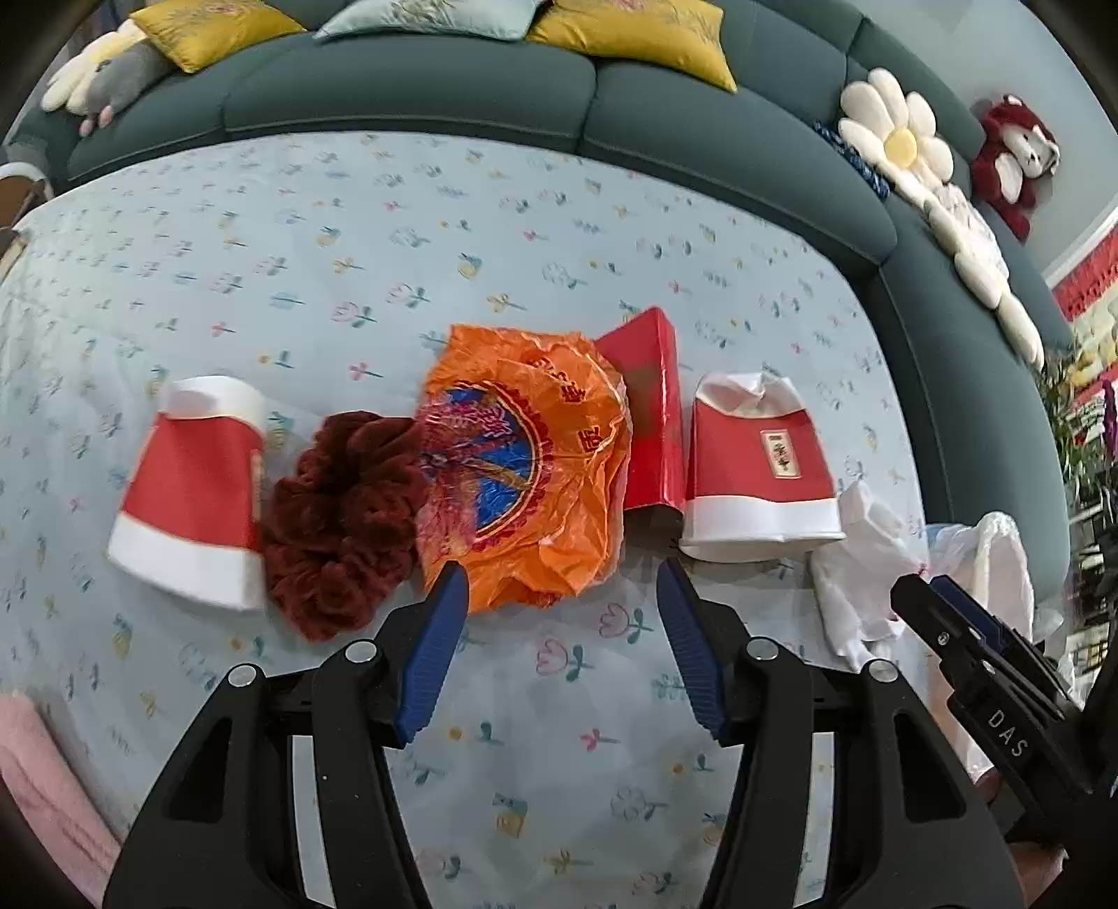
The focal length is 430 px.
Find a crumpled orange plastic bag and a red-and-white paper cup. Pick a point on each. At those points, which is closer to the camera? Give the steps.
Crumpled orange plastic bag: at (525, 462), depth ~ 16.3 cm
Red-and-white paper cup: at (193, 494), depth ~ 11.6 cm
Depths: 11.6 < 16.3
Closer: red-and-white paper cup
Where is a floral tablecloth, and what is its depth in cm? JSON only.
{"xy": [434, 231], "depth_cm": 23.0}
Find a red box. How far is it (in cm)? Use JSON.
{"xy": [650, 406], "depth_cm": 16.2}
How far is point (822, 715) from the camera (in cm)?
6.1
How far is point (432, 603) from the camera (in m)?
0.093
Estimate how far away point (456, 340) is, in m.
0.185
